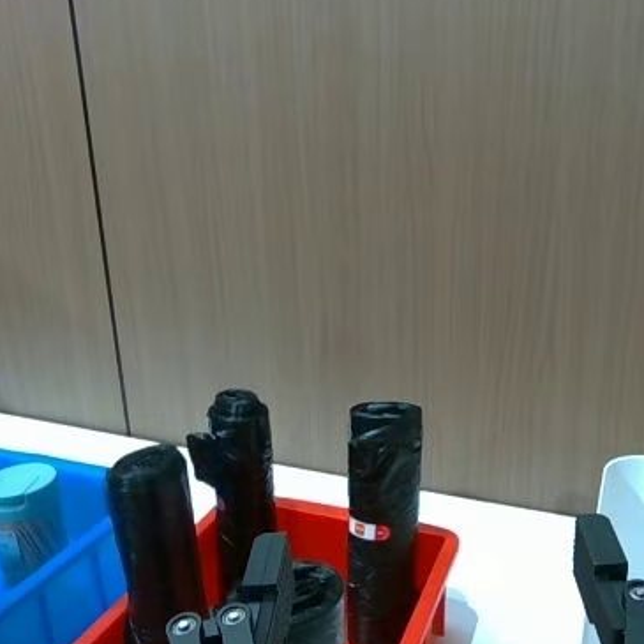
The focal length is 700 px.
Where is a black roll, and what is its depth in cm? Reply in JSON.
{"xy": [147, 484], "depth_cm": 35.3}
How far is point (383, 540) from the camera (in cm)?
42.9
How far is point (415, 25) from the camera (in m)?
0.535
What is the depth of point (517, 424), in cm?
60.9
